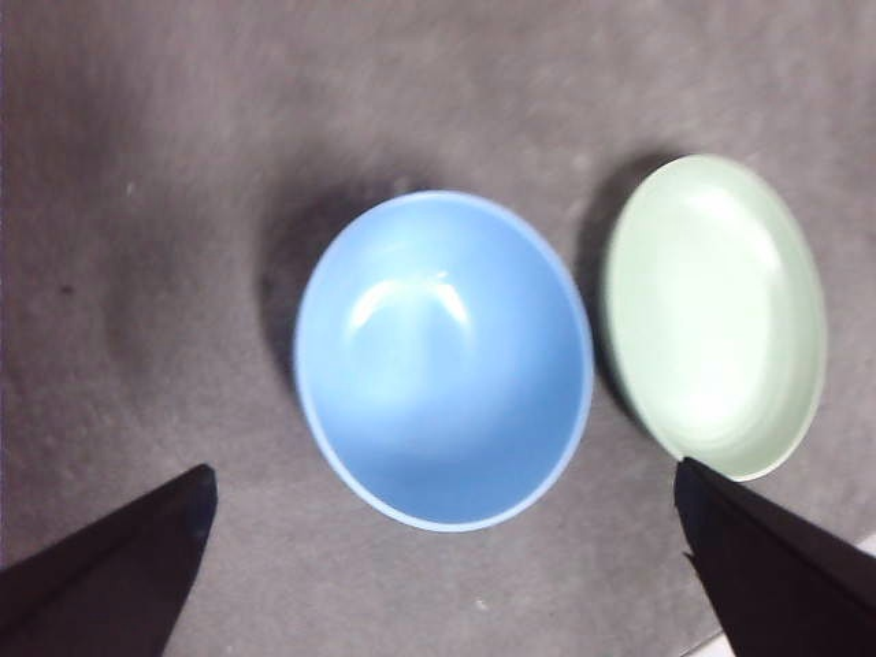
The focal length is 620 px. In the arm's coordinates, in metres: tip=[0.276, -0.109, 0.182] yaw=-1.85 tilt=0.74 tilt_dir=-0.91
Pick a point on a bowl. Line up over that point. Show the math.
Bowl: pixel (442, 355)
Where the gripper would land: (270, 472)
Error right in the image: about 0.078 m
Error up in the image: about 0.055 m
Image right, in the arm's axes = (cos(yaw), sin(yaw)) = (cos(-1.85), sin(-1.85)) = (-0.276, -0.961)
Image up, in the arm's axes = (-sin(yaw), cos(yaw)) = (0.961, -0.276)
Move = error right * image right + error up * image up = 0.078 * (-0.276, -0.961) + 0.055 * (0.961, -0.276) = (0.031, -0.090) m
New position = tip + move = (0.276, -0.109) + (0.031, -0.090) = (0.307, -0.199) m
Length of the move = sqrt(0.031^2 + (-0.090)^2) = 0.095 m
Lined up before moving (within 0.02 m)? 0.095 >= 0.02, so no
